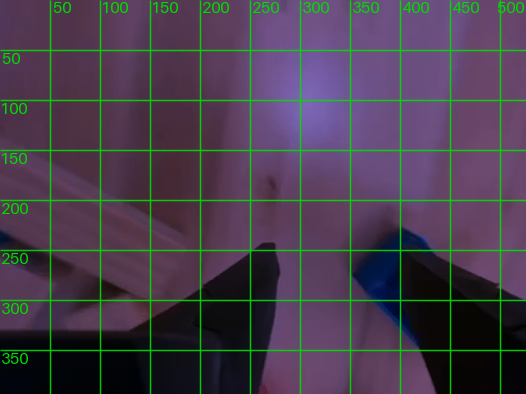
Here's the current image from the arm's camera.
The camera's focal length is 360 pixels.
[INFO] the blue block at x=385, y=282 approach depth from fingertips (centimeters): 3.4
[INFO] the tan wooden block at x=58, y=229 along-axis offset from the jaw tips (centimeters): 1.5
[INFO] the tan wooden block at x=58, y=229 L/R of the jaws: left
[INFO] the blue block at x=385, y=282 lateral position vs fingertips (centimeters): right: 2.3
